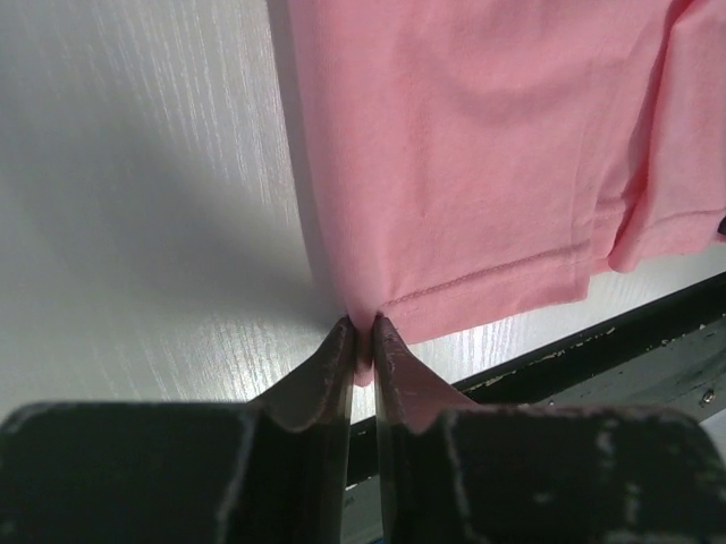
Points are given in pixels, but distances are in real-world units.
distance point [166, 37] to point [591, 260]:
16.1 centimetres
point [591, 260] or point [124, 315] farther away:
point [591, 260]
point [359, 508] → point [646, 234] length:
17.1 centimetres
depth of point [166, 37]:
9.0 centimetres
